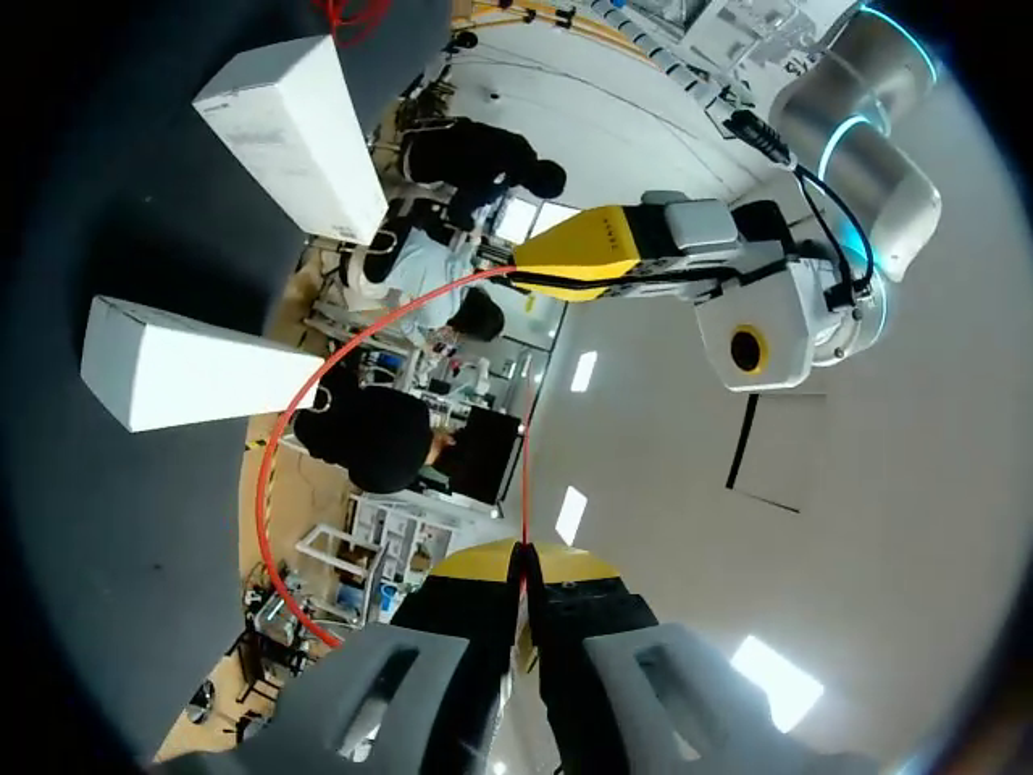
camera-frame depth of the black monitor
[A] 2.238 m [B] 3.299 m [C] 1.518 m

A

